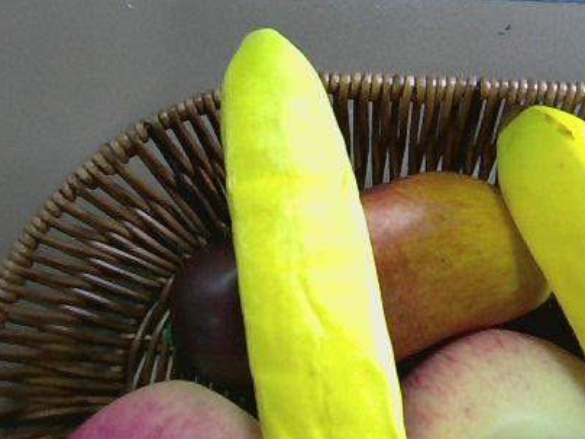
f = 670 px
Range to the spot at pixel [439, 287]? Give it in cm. 19.4 cm
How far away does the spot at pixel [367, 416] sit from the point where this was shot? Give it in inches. 5.8 in
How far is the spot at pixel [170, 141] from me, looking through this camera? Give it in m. 0.220 m
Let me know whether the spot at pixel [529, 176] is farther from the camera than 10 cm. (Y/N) Y
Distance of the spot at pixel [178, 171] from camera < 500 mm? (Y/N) Y
